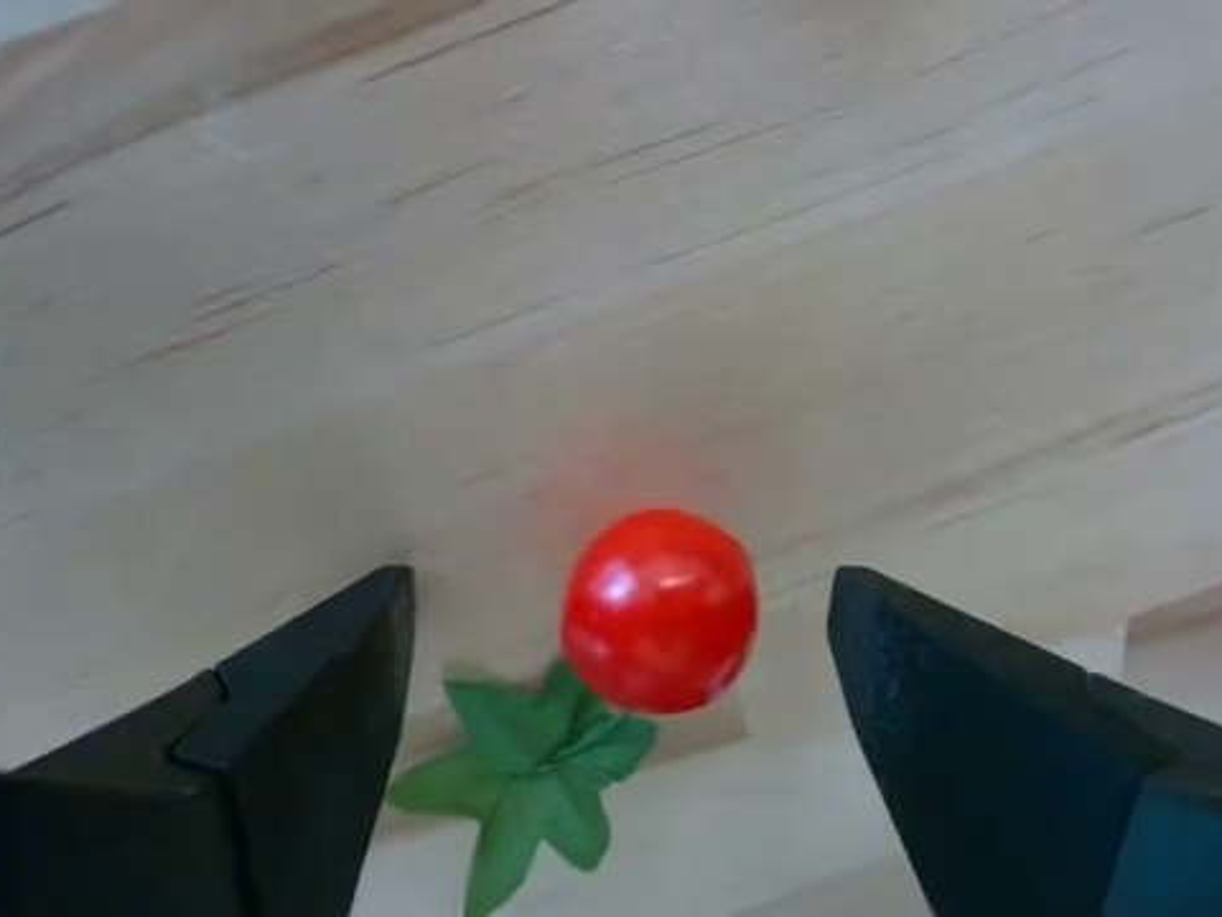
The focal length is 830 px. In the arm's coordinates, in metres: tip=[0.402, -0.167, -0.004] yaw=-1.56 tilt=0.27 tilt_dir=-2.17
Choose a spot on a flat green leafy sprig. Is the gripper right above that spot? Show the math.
Flat green leafy sprig: pixel (525, 775)
Where the gripper would land: (640, 610)
Error right in the picture ~ -0.016 m
Error up in the picture ~ -0.031 m
Picture right, in the arm's axes = (cos(yaw), sin(yaw)) = (cos(-1.56), sin(-1.56)) = (0.011, -1.000)
Picture up, in the arm's axes = (-sin(yaw), cos(yaw)) = (1.000, 0.011)
Move = error right * picture right + error up * picture up = -0.016 * (0.011, -1.000) + (-0.031) * (1.000, 0.011) = (-0.031, 0.016) m
New position = tip + move = (0.402, -0.167) + (-0.031, 0.016) = (0.371, -0.151) m
Distance to move = sqrt((-0.031)**2 + 0.016**2) = 0.035 m
Lined up (within 0.02 m)? 0.035 >= 0.02, so no
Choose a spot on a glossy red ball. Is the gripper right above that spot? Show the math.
Glossy red ball: pixel (663, 612)
Where the gripper would land: (640, 610)
Error right in the picture ~ -0.001 m
Error up in the picture ~ 0.008 m
Picture right, in the arm's axes = (cos(yaw), sin(yaw)) = (cos(-1.56), sin(-1.56)) = (0.011, -1.000)
Picture up, in the arm's axes = (-sin(yaw), cos(yaw)) = (1.000, 0.011)
Move = error right * picture right + error up * picture up = -0.001 * (0.011, -1.000) + 0.008 * (1.000, 0.011) = (0.008, 0.001) m
New position = tip + move = (0.402, -0.167) + (0.008, 0.001) = (0.410, -0.166) m
Distance to move = sqrt(0.008**2 + 0.001**2) = 0.008 m
Lined up (within 0.02 m)? 0.008 < 0.02, so yes
